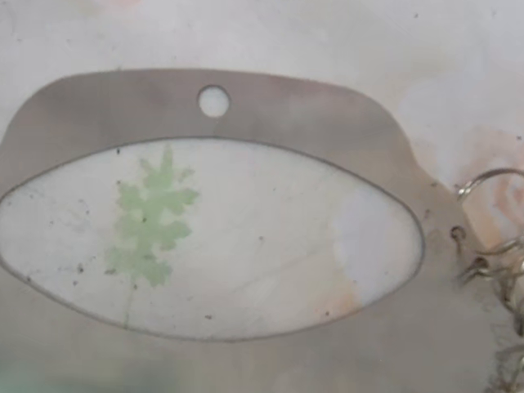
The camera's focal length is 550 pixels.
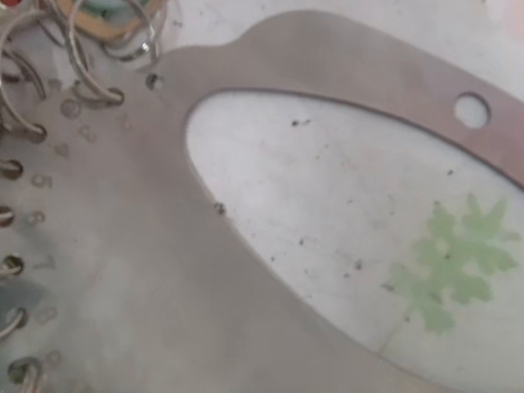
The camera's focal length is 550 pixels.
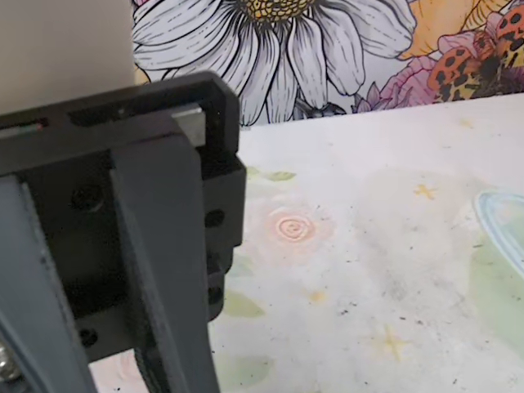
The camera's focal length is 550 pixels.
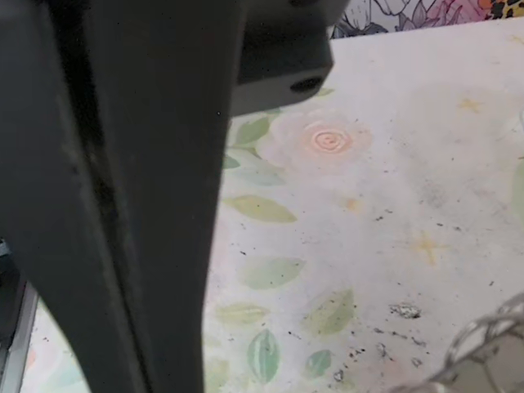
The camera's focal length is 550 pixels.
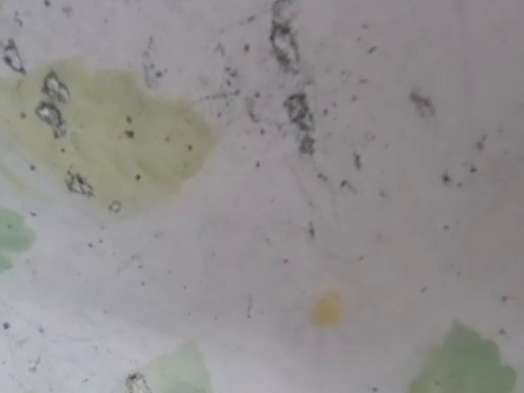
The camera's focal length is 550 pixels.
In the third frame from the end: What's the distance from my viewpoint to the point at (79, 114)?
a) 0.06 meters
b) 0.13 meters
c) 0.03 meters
b)
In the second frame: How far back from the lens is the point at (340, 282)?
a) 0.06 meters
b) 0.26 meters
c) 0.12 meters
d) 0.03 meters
c)
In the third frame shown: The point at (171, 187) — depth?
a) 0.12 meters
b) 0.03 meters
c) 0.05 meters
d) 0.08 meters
a)
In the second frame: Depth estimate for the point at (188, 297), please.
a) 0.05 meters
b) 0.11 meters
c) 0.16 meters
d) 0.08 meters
b)
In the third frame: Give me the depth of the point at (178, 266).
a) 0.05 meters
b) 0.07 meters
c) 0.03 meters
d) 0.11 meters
d)
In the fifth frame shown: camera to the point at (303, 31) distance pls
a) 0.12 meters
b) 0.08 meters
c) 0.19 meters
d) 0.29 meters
a)
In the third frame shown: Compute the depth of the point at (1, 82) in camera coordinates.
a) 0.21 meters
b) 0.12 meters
b)
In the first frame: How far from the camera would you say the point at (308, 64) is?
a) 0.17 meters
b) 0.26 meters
a)
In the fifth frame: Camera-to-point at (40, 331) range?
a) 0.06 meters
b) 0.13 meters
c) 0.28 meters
b)
